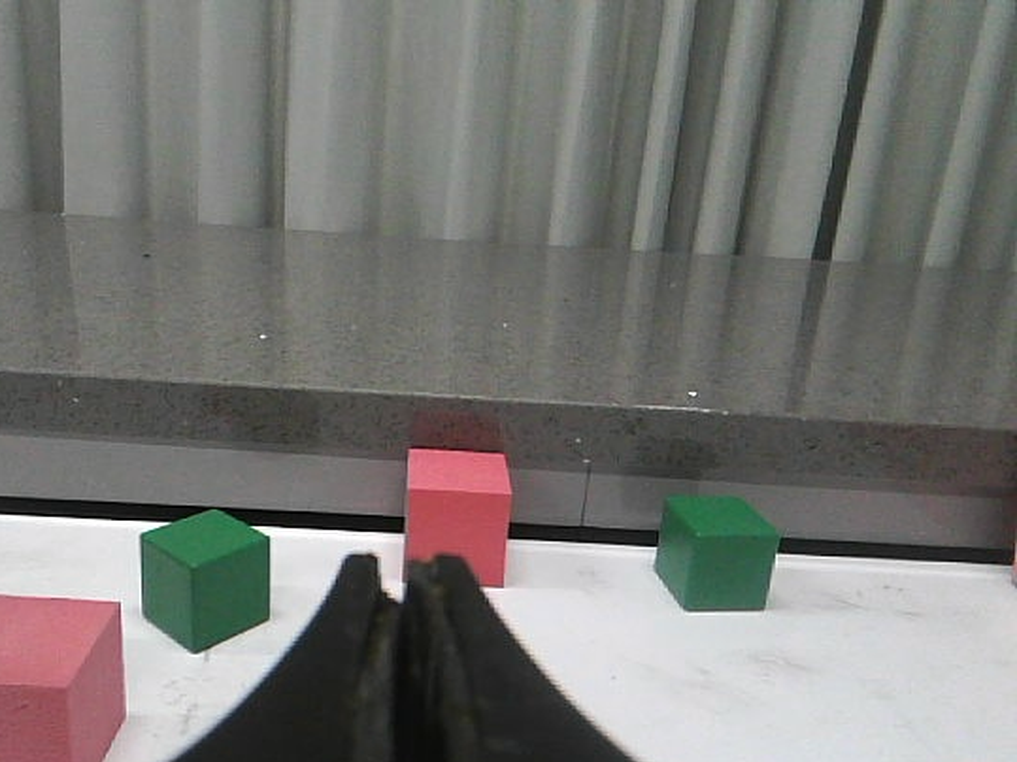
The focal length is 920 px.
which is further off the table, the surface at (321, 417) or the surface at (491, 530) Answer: the surface at (321, 417)
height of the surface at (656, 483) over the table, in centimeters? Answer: around 4.2 cm
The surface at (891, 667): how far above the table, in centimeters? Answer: around 0.0 cm
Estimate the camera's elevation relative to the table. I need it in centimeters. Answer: around 27.2 cm
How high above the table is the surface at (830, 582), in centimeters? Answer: around 0.0 cm
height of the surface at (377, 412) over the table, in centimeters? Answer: around 8.1 cm
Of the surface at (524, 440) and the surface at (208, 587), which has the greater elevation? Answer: the surface at (524, 440)
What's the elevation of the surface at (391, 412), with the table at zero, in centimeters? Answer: around 8.2 cm
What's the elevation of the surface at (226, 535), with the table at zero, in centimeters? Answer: around 4.9 cm
